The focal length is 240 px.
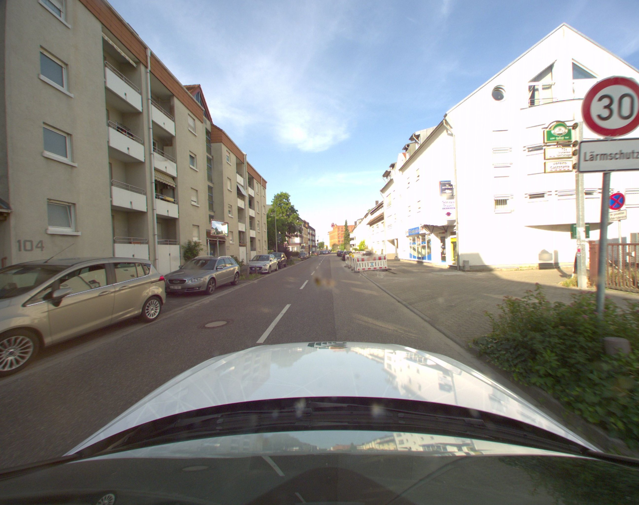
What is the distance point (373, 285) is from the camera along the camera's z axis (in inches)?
417

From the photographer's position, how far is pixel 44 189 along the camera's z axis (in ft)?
28.3

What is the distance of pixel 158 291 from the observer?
19.9 feet

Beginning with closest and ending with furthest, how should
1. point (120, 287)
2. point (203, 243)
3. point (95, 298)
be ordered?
point (95, 298) < point (120, 287) < point (203, 243)

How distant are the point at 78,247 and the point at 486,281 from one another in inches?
665

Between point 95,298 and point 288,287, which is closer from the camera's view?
point 95,298

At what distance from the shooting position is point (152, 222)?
1389 cm

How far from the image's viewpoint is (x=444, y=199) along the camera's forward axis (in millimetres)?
15983

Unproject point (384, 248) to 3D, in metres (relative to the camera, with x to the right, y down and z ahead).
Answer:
(8.92, -0.35, 35.15)

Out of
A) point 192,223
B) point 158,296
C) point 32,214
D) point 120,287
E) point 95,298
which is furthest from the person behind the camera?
point 192,223

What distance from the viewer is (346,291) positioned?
29.8 ft

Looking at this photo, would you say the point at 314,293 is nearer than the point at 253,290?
Yes

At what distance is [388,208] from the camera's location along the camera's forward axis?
31.2 m

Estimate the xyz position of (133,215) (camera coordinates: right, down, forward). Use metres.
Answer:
(-10.82, -1.97, 13.57)

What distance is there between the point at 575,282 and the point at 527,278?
97.6 inches

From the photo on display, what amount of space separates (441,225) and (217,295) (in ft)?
48.4

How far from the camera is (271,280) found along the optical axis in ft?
44.9

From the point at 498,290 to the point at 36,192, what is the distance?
53.2 feet

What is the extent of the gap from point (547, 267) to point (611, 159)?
15010 mm

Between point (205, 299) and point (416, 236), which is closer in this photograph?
point (205, 299)

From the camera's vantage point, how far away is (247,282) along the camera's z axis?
522 inches

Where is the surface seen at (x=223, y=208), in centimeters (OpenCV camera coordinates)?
(-987, -411, 2351)

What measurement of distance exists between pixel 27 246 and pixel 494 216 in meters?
21.1
